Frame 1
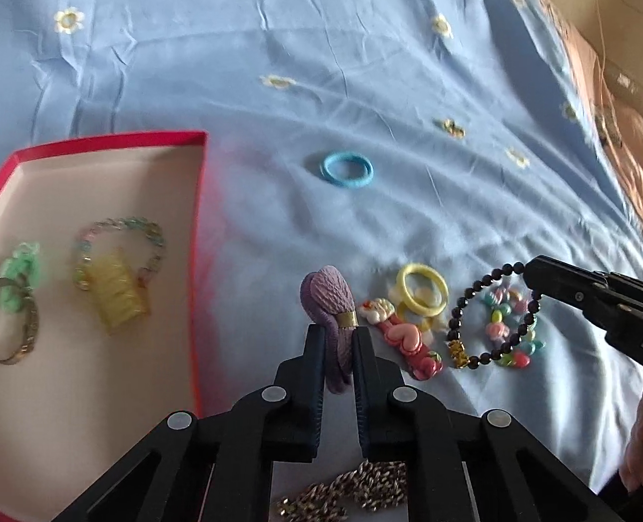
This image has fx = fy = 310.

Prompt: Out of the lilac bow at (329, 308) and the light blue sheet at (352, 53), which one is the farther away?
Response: Looks like the light blue sheet.

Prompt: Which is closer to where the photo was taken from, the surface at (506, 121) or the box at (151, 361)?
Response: I'd say the box at (151, 361).

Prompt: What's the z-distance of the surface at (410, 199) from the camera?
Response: Somewhere near 9.6 in.

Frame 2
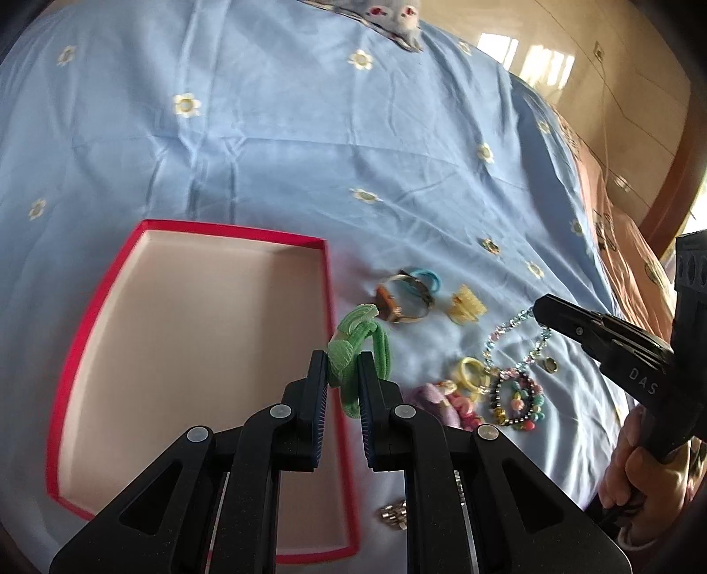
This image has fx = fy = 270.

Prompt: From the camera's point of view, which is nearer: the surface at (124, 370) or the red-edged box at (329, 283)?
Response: Pretty sure it's the surface at (124, 370).

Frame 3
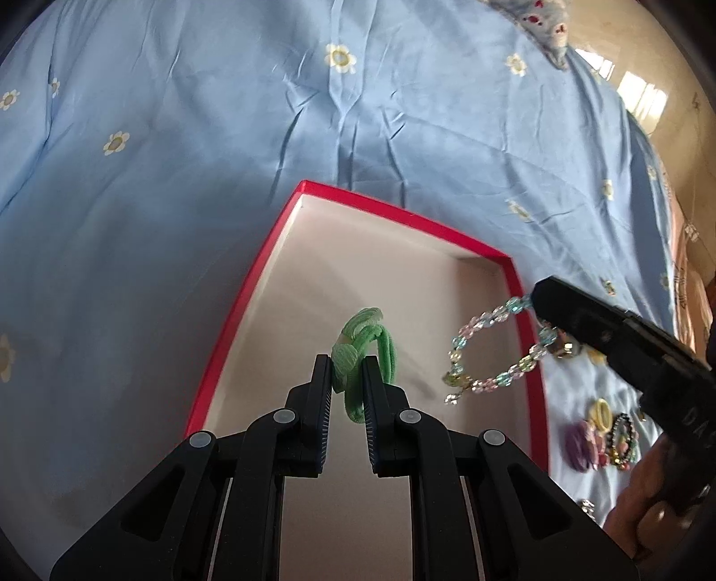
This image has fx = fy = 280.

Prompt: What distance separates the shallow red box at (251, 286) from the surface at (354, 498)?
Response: Straight line: 5.1 in.

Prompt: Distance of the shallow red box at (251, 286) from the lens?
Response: About 5.8 in from the camera.

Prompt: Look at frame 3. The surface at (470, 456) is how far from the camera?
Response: It's roughly 2.5 in from the lens.

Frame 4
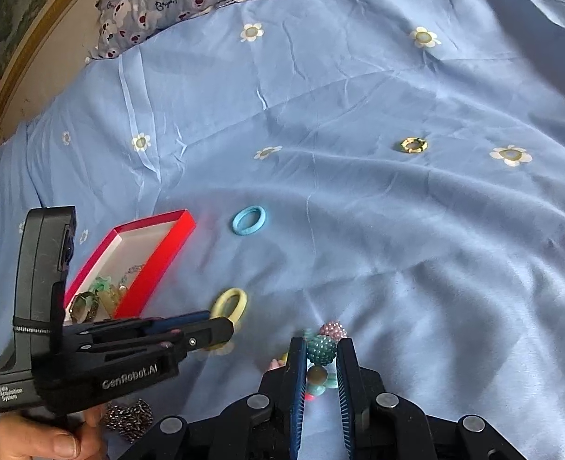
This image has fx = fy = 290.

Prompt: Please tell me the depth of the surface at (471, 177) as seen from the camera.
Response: Its depth is about 7.6 in.

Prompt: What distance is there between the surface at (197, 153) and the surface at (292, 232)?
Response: Approximately 14.5 in.

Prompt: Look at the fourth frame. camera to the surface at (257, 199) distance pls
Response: 12.4 in, roughly.

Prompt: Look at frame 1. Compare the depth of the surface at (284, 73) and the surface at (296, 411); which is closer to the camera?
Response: The surface at (296, 411) is the nearer one.

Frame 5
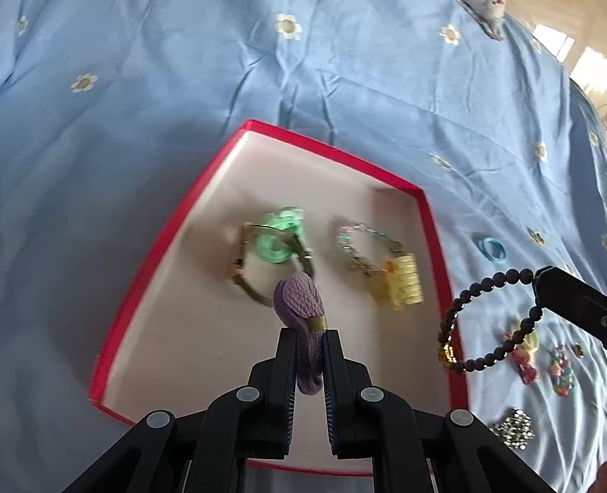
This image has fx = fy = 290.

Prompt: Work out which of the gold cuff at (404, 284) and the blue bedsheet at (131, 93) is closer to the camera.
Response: Closer: the gold cuff

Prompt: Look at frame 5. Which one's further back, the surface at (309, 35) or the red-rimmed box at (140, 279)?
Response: It's the surface at (309, 35).

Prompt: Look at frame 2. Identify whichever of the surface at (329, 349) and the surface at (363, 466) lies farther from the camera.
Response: The surface at (363, 466), by depth.

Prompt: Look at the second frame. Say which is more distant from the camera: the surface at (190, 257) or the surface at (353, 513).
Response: I'd go with the surface at (190, 257).

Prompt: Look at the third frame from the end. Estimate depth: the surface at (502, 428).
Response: Roughly 6.1 in from the viewpoint.

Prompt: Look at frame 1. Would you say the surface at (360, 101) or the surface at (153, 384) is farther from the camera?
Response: The surface at (360, 101), it's more distant.

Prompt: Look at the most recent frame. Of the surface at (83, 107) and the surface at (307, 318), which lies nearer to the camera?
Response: The surface at (307, 318) is closer.

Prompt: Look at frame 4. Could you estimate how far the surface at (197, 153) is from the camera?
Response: It's 21.1 in away.

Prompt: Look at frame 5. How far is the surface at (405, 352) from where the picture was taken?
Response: It's about 7.5 in away.

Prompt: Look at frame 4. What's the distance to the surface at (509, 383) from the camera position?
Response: Close to 3.3 in.

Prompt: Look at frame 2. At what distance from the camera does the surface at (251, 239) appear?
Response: Around 10.8 in.

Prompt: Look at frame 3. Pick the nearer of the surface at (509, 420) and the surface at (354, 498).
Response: That's the surface at (354, 498).

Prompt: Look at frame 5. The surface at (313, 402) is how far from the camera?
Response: I'd say 5.9 in.

